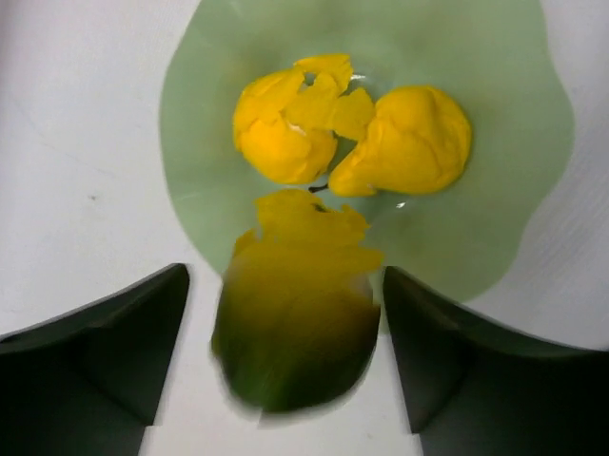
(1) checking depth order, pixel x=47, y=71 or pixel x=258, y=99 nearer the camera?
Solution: Should be pixel x=258, y=99.
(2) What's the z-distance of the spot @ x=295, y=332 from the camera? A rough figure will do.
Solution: 5in, roughly.
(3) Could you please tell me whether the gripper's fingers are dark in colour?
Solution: Yes, they are dark.
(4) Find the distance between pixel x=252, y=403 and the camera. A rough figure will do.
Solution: The depth is 5in.
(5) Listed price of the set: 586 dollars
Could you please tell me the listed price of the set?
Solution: 586 dollars
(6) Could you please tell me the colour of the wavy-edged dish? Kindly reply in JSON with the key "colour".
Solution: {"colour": "pale green"}
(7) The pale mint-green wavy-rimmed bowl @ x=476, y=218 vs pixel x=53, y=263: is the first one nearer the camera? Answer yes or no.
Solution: Yes
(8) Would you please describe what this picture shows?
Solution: A gripper with dark fingers holds a blurry yellow and dark green object above a wavy-edged dish with lumpy yellow objects in it, on a pale surface.
